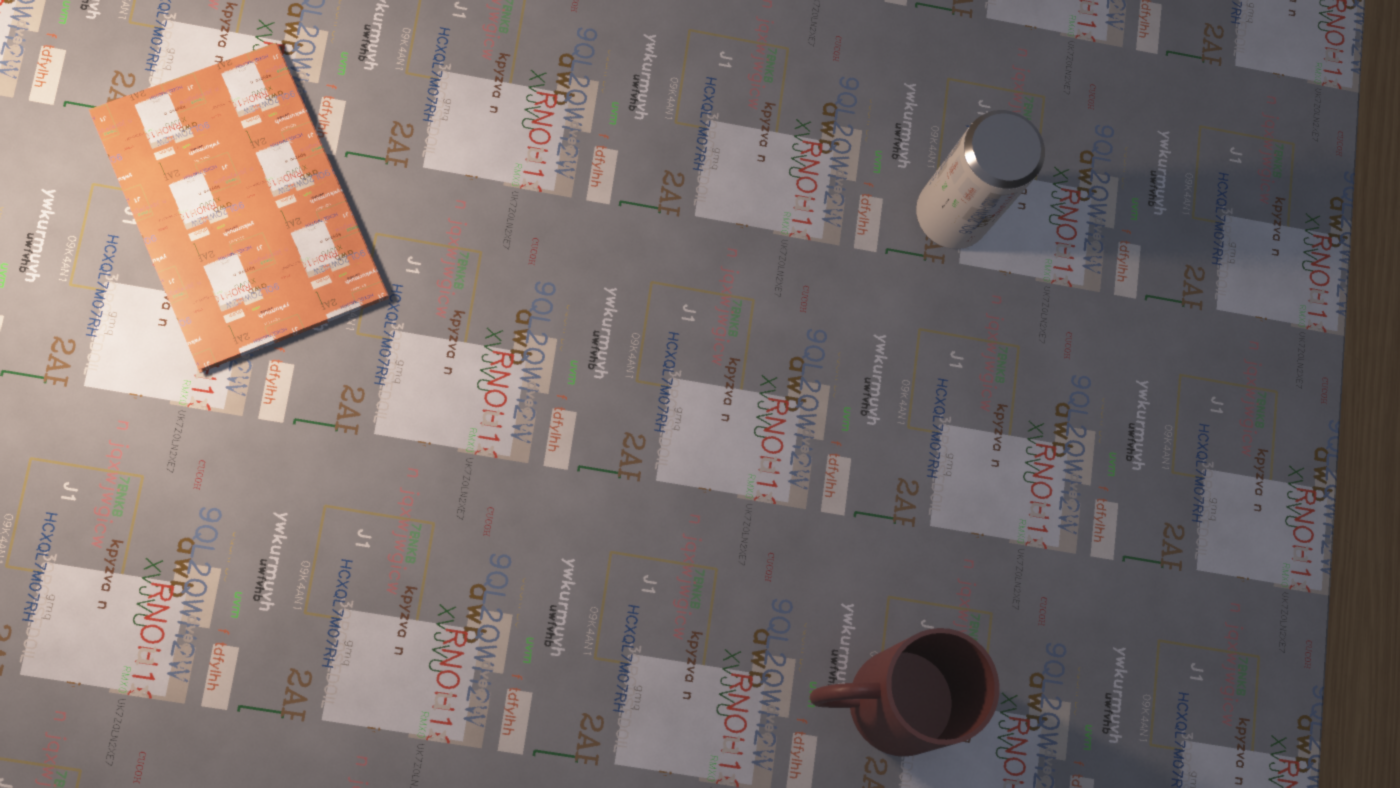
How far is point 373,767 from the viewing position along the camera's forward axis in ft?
4.24

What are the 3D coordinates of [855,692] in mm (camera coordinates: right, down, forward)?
(94, 181, 1255)

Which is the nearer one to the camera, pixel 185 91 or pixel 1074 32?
pixel 185 91

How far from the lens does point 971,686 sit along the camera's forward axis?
1303mm

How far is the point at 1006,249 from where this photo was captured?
56.56 inches

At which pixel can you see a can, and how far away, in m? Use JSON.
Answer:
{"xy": [980, 179], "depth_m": 1.306}

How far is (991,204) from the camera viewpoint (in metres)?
1.34

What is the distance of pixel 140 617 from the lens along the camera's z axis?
1.29 meters

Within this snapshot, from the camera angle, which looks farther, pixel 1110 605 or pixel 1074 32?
pixel 1074 32

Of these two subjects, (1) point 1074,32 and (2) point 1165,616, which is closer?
(2) point 1165,616

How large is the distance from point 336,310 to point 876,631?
412 millimetres

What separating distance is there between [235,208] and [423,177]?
0.413ft

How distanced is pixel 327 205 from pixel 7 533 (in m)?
0.29

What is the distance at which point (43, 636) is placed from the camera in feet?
4.21

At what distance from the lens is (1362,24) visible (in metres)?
1.52

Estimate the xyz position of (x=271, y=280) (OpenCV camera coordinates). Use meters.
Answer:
(-0.280, -0.074, 1.348)

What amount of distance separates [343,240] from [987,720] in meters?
0.52

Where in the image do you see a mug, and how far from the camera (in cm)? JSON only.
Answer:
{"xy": [924, 692], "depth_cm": 135.0}

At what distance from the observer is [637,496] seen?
1358 mm
